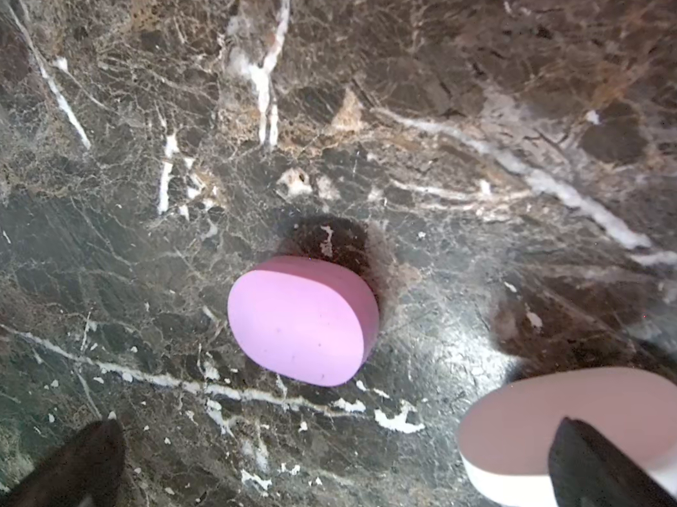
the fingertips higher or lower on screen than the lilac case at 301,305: lower
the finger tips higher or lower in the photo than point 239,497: higher
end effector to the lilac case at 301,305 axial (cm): 6.4
